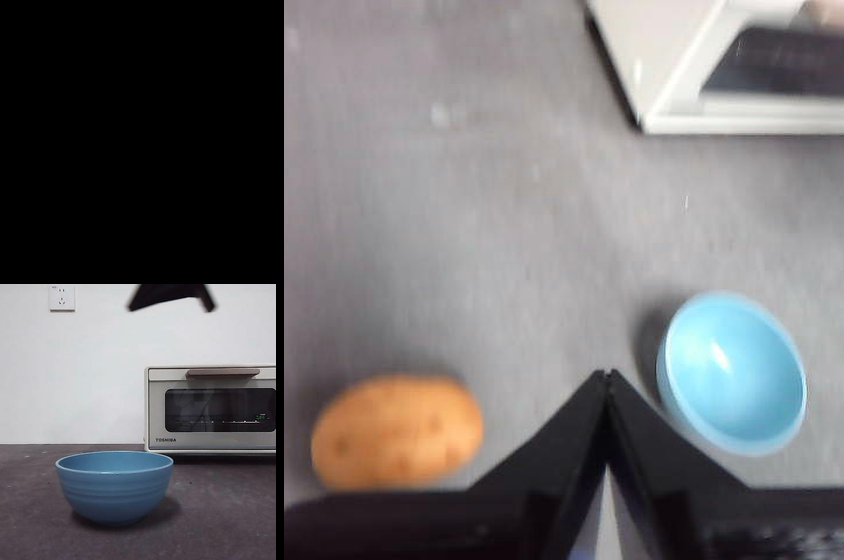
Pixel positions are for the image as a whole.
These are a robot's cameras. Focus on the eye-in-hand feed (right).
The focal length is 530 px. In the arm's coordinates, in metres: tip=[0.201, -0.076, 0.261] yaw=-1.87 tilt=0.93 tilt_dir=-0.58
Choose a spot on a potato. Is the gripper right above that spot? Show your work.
Potato: at (396, 431)
Spot straight below the gripper: (467, 524)
Error right in the image ~ -0.050 m
Error up in the image ~ 0.041 m
Image right, in the arm's axes = (cos(yaw), sin(yaw)) = (cos(-1.87), sin(-1.87)) = (-0.295, -0.956)
Image up, in the arm's axes = (-sin(yaw), cos(yaw)) = (0.956, -0.295)
Move = error right * image right + error up * image up = -0.050 * (-0.295, -0.956) + 0.041 * (0.956, -0.295) = (0.054, 0.036) m
New position = tip + move = (0.201, -0.076) + (0.054, 0.036) = (0.255, -0.040) m
Distance to move = sqrt(0.054**2 + 0.036**2) = 0.065 m
Lined up (within 0.02 m)? 0.065 >= 0.02, so no
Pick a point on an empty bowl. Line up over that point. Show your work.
Empty bowl: at (733, 371)
Spot straight below the gripper: (467, 524)
Error right in the image ~ 0.205 m
Error up in the image ~ 0.122 m
Image right, in the arm's axes = (cos(yaw), sin(yaw)) = (cos(-1.87), sin(-1.87)) = (-0.295, -0.956)
Image up, in the arm's axes = (-sin(yaw), cos(yaw)) = (0.956, -0.295)
Move = error right * image right + error up * image up = 0.205 * (-0.295, -0.956) + 0.122 * (0.956, -0.295) = (0.056, -0.232) m
New position = tip + move = (0.201, -0.076) + (0.056, -0.232) = (0.257, -0.308) m
Distance to move = sqrt(0.056**2 + (-0.232)**2) = 0.239 m
Lined up before moving (within 0.02 m)? 0.239 >= 0.02, so no
